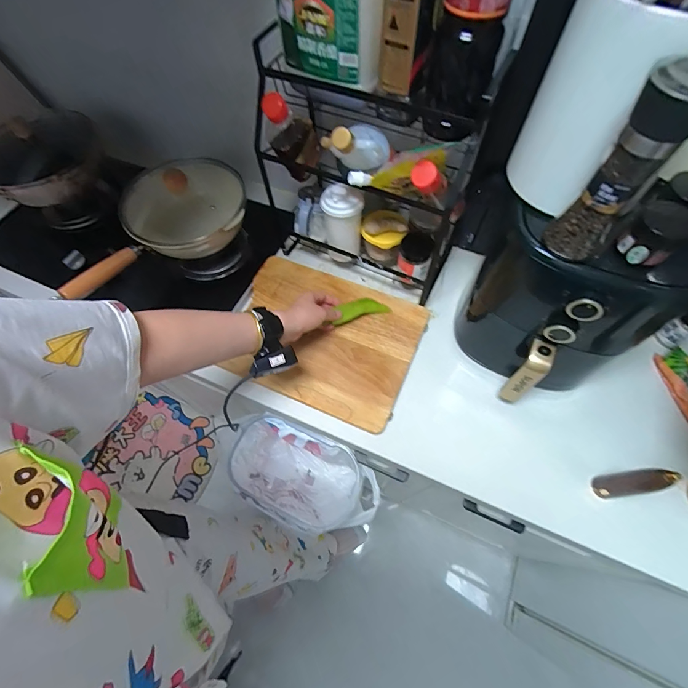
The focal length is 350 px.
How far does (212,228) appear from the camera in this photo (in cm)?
66.8

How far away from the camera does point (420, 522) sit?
130.4 centimetres

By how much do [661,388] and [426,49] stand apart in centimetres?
69.5

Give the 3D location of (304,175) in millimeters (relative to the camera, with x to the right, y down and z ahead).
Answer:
(-78, -336, 699)

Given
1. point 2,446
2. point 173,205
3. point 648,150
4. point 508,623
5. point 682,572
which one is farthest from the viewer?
point 508,623

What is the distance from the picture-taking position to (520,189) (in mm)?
454

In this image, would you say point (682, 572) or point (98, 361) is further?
point (682, 572)

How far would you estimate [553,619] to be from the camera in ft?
3.281

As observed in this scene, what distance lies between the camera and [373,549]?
1360 millimetres

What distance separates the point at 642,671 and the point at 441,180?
1.070 m

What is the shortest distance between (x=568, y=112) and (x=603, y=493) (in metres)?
0.540

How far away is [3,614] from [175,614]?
1.021 ft

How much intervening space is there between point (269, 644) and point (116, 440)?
3.199 ft

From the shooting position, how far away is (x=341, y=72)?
0.505m

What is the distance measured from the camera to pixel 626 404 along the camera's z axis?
644mm

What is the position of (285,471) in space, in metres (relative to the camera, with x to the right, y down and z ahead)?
(-0.143, 0.312, 0.862)

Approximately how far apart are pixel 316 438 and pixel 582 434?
0.483 meters

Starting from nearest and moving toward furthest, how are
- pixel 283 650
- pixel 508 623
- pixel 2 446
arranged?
1. pixel 2 446
2. pixel 508 623
3. pixel 283 650

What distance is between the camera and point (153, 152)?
42.88 inches

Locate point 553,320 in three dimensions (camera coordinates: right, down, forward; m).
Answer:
(0.286, -0.032, 0.479)

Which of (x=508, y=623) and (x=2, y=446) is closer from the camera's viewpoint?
(x=2, y=446)

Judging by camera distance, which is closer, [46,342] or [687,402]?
[46,342]

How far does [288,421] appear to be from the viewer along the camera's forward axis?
70.7cm
